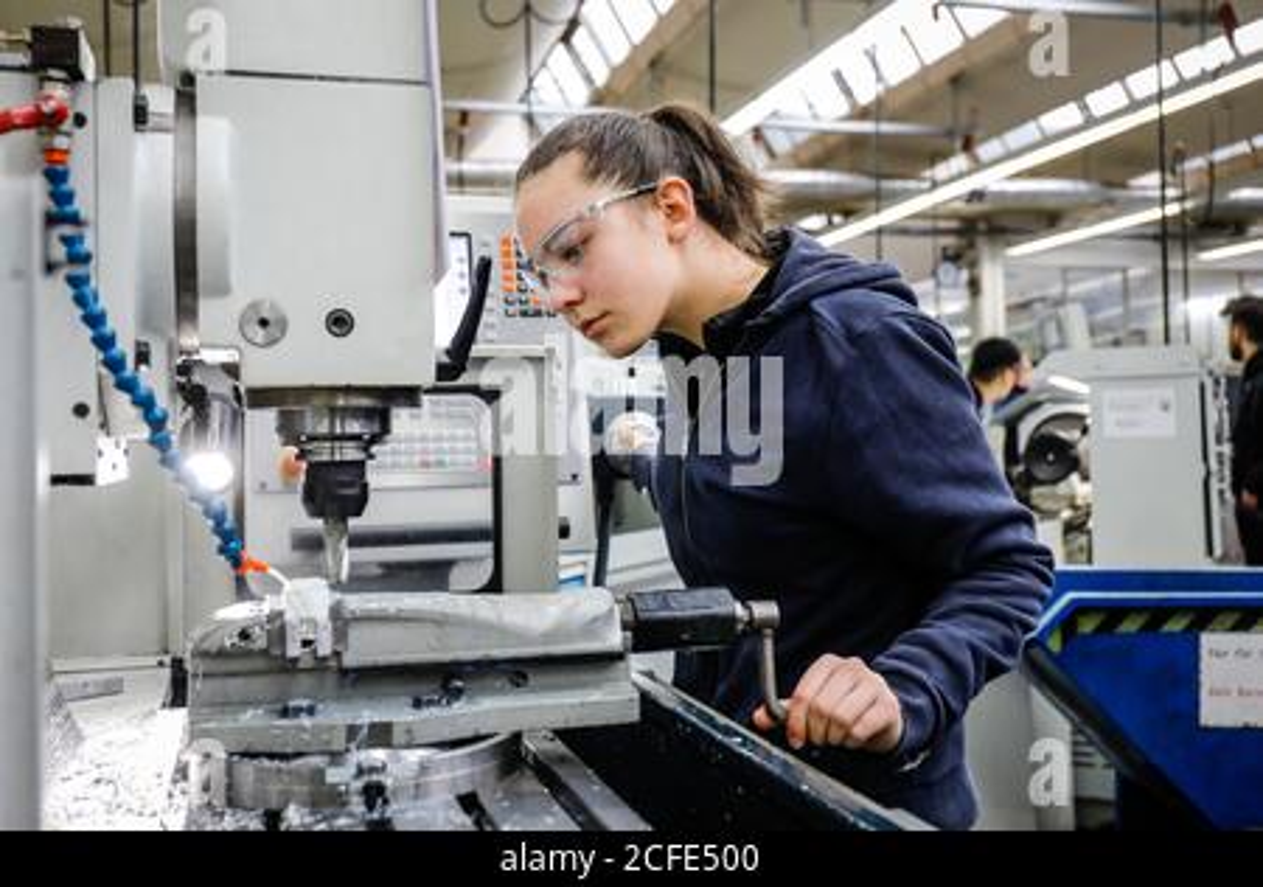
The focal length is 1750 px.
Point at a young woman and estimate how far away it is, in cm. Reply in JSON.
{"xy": [849, 450], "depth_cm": 153.0}
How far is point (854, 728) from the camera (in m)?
1.393
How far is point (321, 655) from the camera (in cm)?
141.4
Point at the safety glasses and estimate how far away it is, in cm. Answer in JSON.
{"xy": [571, 245], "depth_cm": 163.0}
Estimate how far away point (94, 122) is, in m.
1.400
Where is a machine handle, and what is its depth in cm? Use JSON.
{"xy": [705, 630], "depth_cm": 141.7}
